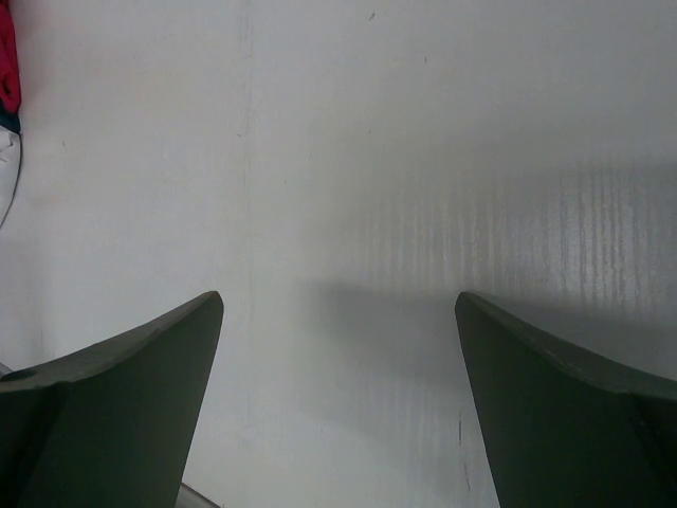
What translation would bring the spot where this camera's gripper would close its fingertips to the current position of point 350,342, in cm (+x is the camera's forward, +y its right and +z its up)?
(4.1, 0.7, -1.9)

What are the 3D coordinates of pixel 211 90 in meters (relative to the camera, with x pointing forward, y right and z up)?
(0.262, -0.081, 0.110)

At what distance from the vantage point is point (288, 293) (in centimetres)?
21.8

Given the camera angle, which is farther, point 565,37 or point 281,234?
point 281,234

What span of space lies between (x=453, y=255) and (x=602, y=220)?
0.050 metres

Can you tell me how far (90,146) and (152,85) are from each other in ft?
0.392

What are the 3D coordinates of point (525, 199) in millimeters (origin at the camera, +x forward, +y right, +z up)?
(141, 64, 22)

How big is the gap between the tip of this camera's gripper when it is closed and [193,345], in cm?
5.0

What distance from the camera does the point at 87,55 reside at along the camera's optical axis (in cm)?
39.1

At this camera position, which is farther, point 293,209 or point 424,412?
point 293,209

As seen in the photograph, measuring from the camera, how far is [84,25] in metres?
0.397

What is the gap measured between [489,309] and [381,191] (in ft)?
0.240

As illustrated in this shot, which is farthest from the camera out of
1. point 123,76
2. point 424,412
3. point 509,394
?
point 123,76

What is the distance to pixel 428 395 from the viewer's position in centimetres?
16.6

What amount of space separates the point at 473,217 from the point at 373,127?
0.201 ft

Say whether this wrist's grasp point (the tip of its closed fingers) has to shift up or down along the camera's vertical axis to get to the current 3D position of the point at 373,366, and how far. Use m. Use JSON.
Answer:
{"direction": "down", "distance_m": 0.028}

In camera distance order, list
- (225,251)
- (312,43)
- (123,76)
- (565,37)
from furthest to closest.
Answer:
(123,76)
(225,251)
(312,43)
(565,37)

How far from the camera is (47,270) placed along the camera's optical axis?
0.454m

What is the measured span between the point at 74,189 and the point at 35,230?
0.117 m

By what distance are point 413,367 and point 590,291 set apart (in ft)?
0.237

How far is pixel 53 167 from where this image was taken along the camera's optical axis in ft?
1.447

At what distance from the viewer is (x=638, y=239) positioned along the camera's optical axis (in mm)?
121

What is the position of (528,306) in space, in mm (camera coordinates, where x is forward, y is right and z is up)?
(141, 65, -15)

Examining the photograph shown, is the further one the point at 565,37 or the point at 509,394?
the point at 565,37

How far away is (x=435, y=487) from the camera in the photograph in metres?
0.168

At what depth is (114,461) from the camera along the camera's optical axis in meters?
0.082

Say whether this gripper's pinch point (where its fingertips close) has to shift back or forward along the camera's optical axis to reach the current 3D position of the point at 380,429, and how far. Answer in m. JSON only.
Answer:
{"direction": "forward", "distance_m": 0.034}
